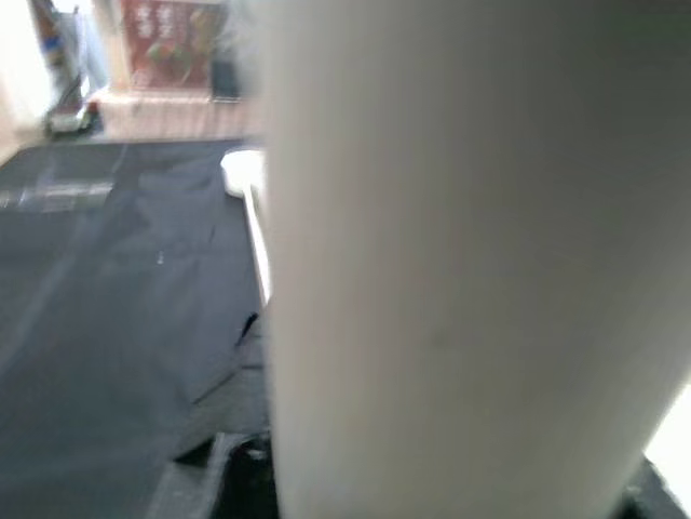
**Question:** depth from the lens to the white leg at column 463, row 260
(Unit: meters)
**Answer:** 0.047

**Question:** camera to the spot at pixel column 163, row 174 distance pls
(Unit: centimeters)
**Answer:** 53.7

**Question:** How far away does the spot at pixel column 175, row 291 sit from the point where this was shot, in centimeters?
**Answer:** 34.5

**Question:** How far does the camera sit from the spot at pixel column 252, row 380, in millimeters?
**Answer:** 73

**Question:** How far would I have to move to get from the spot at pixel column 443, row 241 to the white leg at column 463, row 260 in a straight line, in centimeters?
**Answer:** 0.3

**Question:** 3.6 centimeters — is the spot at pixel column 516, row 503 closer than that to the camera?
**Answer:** no

